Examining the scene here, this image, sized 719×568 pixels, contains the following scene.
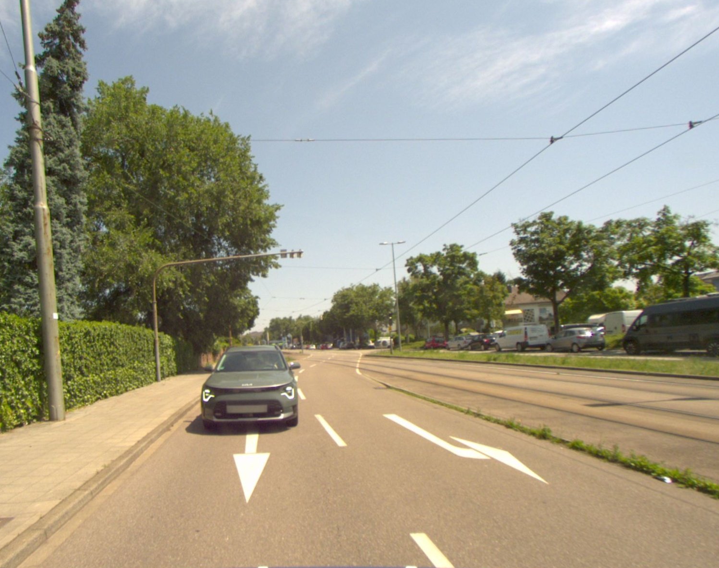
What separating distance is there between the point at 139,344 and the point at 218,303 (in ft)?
33.1

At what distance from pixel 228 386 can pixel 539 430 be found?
225 inches

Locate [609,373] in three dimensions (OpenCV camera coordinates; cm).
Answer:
(808, 317, 1673)

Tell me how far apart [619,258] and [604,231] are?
5104mm

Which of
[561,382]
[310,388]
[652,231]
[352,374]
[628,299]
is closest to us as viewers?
[561,382]

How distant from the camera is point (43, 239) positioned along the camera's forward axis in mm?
8304

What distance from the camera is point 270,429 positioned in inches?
306

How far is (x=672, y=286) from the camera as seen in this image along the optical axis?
2746 centimetres

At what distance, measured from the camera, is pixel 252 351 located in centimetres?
968

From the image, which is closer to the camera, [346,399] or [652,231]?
[346,399]

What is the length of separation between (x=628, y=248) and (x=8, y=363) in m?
30.7

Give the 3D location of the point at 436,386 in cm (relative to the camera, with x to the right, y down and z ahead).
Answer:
(263, 387, 1689)

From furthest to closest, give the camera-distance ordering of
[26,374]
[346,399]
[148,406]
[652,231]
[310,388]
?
[652,231] > [310,388] > [346,399] > [148,406] > [26,374]

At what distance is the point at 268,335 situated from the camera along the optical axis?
5744 centimetres

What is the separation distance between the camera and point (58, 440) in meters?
6.74

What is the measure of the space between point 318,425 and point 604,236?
99.4 feet

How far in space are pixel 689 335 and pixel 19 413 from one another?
2586cm

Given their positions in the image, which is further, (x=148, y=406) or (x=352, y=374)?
(x=352, y=374)

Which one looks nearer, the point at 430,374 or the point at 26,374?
the point at 26,374

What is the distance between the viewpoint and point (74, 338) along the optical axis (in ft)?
32.9

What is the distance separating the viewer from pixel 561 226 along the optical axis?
37682 millimetres

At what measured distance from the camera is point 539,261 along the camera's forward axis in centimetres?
3575

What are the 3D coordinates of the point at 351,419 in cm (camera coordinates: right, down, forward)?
(-26, 321, 1026)
